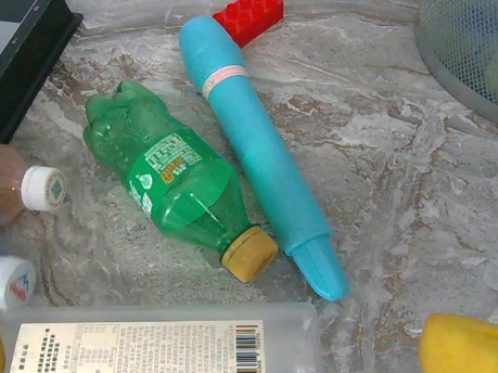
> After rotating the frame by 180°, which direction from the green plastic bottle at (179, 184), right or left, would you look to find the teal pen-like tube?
left
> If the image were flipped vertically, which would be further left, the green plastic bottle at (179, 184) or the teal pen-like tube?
the green plastic bottle
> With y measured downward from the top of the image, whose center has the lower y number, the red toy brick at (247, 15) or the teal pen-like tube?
the red toy brick
